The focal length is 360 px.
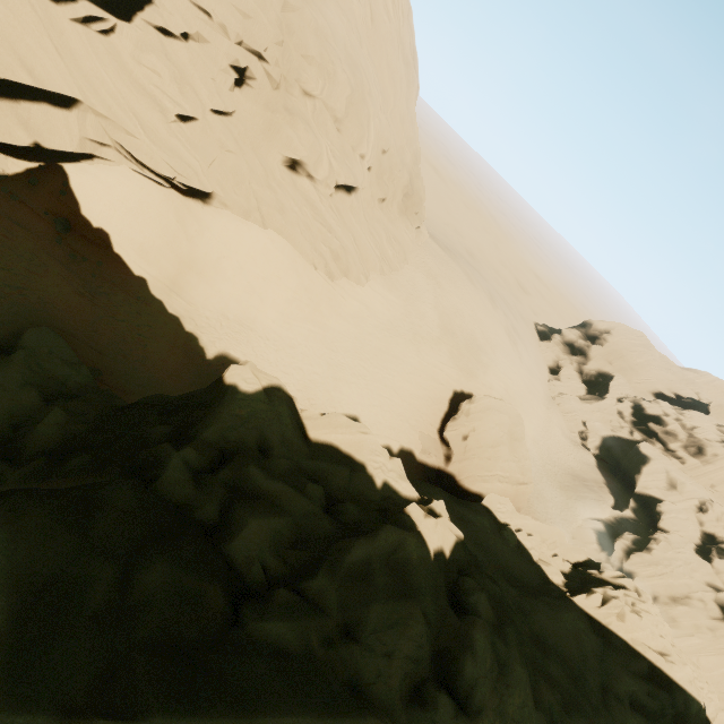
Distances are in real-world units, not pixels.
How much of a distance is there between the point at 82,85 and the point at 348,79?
1477 centimetres

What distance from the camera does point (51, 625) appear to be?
3291mm

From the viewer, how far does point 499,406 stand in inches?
1229

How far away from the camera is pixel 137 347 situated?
57.5 feet

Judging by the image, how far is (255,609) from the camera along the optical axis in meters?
5.09

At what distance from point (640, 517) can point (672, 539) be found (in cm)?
477

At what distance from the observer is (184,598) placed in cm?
446

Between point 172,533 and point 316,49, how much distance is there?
2578 cm

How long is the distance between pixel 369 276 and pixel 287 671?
2991 cm

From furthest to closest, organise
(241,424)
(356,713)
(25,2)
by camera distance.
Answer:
(25,2) → (241,424) → (356,713)

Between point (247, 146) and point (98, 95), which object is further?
point (247, 146)

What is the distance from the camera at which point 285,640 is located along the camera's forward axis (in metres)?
4.92

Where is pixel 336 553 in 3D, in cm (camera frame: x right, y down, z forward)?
(-44, 334, 630)

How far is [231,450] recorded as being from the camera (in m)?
8.22

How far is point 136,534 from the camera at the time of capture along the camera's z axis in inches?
189

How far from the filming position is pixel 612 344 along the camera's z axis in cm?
7244

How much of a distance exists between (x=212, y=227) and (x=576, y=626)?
26816mm

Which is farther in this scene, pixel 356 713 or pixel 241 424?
pixel 241 424

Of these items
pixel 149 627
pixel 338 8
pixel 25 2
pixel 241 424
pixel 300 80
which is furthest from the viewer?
pixel 338 8

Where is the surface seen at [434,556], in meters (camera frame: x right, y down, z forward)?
(1.50, 3.99, 7.44)

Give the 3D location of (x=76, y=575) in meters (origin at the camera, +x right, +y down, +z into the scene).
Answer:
(-3.01, 2.25, 3.82)

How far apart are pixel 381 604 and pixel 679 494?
54789mm

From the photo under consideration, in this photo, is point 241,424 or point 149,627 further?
point 241,424
